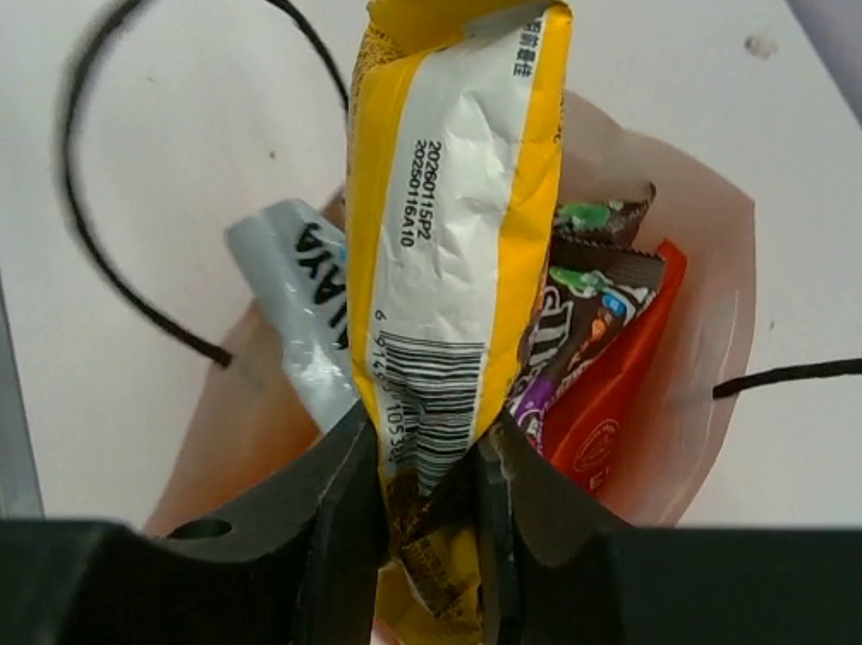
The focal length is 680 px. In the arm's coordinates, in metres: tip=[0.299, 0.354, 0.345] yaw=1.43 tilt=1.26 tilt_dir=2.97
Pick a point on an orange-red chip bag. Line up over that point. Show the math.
Orange-red chip bag: at (596, 403)
Going straight down, the gripper lands at: (434, 407)
Error right in the picture ~ 0.066 m
Error up in the picture ~ 0.027 m
Picture right, in the arm's axes = (cos(yaw), sin(yaw)) = (cos(1.43), sin(1.43)) = (0.140, 0.990)
Picture up, in the arm's axes = (-sin(yaw), cos(yaw)) = (-0.990, 0.140)
Move = error right * picture right + error up * picture up = 0.066 * (0.140, 0.990) + 0.027 * (-0.990, 0.140) = (-0.017, 0.069) m
Target = tip + move = (0.299, 0.354) + (-0.017, 0.069) = (0.282, 0.423) m
Length of the move = sqrt((-0.017)**2 + 0.069**2) = 0.071 m
Lined up already (within 0.02 m)? 0.071 >= 0.02, so no
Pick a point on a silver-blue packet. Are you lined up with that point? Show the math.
Silver-blue packet: at (299, 309)
Going straight down, the gripper lands at: (434, 407)
Error right in the picture ~ -0.040 m
Error up in the picture ~ 0.046 m
Picture right, in the arm's axes = (cos(yaw), sin(yaw)) = (cos(1.43), sin(1.43)) = (0.140, 0.990)
Picture up, in the arm's axes = (-sin(yaw), cos(yaw)) = (-0.990, 0.140)
Move = error right * picture right + error up * picture up = -0.040 * (0.140, 0.990) + 0.046 * (-0.990, 0.140) = (-0.051, -0.033) m
Target = tip + move = (0.299, 0.354) + (-0.051, -0.033) = (0.248, 0.321) m
Length of the move = sqrt((-0.051)**2 + (-0.033)**2) = 0.061 m
Lined up (within 0.02 m)? 0.061 >= 0.02, so no
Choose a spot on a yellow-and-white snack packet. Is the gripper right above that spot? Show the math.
Yellow-and-white snack packet: at (454, 237)
Going straight down, the gripper lands at: (434, 407)
Error right in the picture ~ -0.001 m
Error up in the picture ~ 0.012 m
Picture right, in the arm's axes = (cos(yaw), sin(yaw)) = (cos(1.43), sin(1.43)) = (0.140, 0.990)
Picture up, in the arm's axes = (-sin(yaw), cos(yaw)) = (-0.990, 0.140)
Move = error right * picture right + error up * picture up = -0.001 * (0.140, 0.990) + 0.012 * (-0.990, 0.140) = (-0.012, 0.001) m
Target = tip + move = (0.299, 0.354) + (-0.012, 0.001) = (0.287, 0.355) m
Length of the move = sqrt((-0.012)**2 + 0.001**2) = 0.012 m
Lined up (within 0.02 m)? 0.012 < 0.02, so yes
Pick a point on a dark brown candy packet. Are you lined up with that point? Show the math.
Dark brown candy packet: at (586, 319)
Going straight down, the gripper lands at: (434, 407)
Error right in the picture ~ 0.058 m
Error up in the picture ~ 0.053 m
Picture right, in the arm's axes = (cos(yaw), sin(yaw)) = (cos(1.43), sin(1.43)) = (0.140, 0.990)
Picture up, in the arm's axes = (-sin(yaw), cos(yaw)) = (-0.990, 0.140)
Move = error right * picture right + error up * picture up = 0.058 * (0.140, 0.990) + 0.053 * (-0.990, 0.140) = (-0.044, 0.065) m
Target = tip + move = (0.299, 0.354) + (-0.044, 0.065) = (0.255, 0.419) m
Length of the move = sqrt((-0.044)**2 + 0.065**2) = 0.078 m
Lined up (within 0.02 m)? 0.078 >= 0.02, so no
